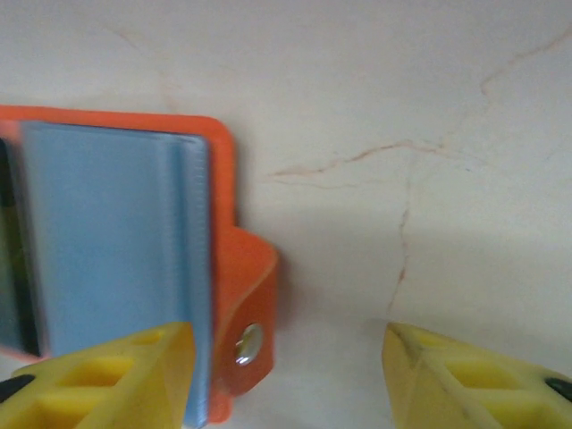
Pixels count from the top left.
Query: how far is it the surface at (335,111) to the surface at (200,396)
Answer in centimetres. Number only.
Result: 9.7
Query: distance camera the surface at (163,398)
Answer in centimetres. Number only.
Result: 7.4
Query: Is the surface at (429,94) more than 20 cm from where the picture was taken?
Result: No.
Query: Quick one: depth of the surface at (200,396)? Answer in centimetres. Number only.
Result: 11.3
